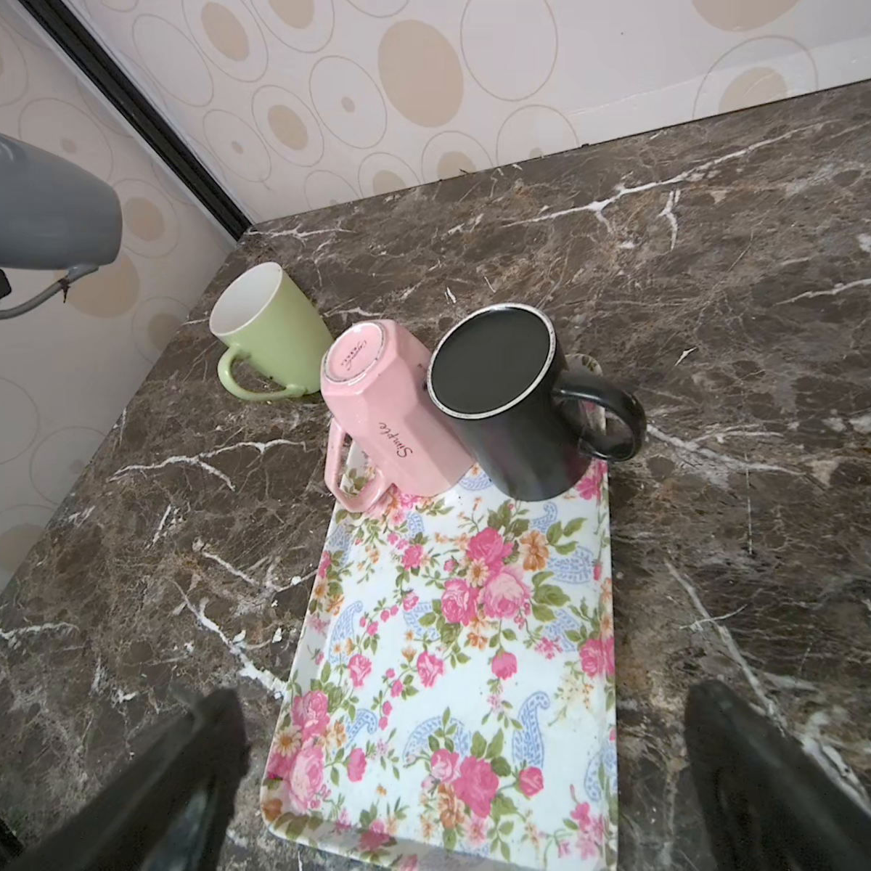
Q1. To keep a tool well away from the grey mug seen at column 14, row 197, on which side of the pink mug seen at column 383, row 422 should it wait, right or left in the image?
A1. Right.

Q2. Which way does the pink mug seen at column 383, row 422 slide in the picture if it's pulled away from the grey mug seen at column 14, row 197, left or right?
A2. Right.

Q3. Which is nearer to bumping into the top border of the picture: the pink mug seen at column 383, row 422 or the grey mug seen at column 14, row 197?
A3. The grey mug.

